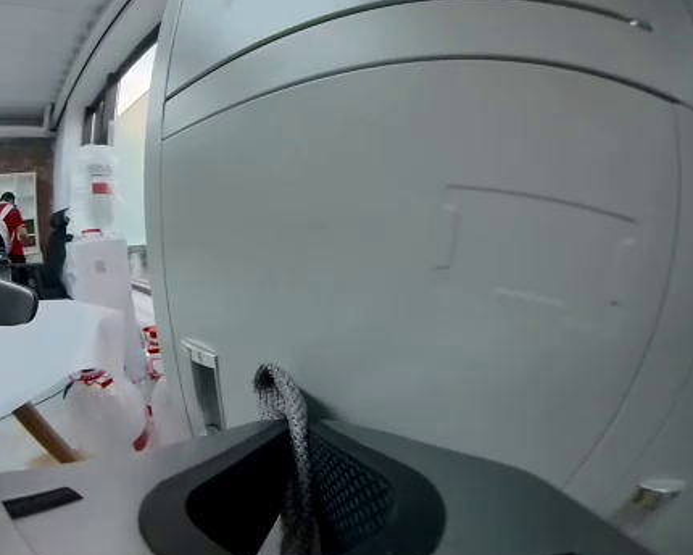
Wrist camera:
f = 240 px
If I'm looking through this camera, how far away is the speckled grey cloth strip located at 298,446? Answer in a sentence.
Along the camera's viewing axis, the speckled grey cloth strip located at 298,446 is 88 mm out.

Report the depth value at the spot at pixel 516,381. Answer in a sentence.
By my estimate, the spot at pixel 516,381 is 78 mm from the camera.

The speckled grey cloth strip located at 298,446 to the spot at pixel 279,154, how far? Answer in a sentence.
The segment joining the speckled grey cloth strip located at 298,446 and the spot at pixel 279,154 has a length of 127 mm.

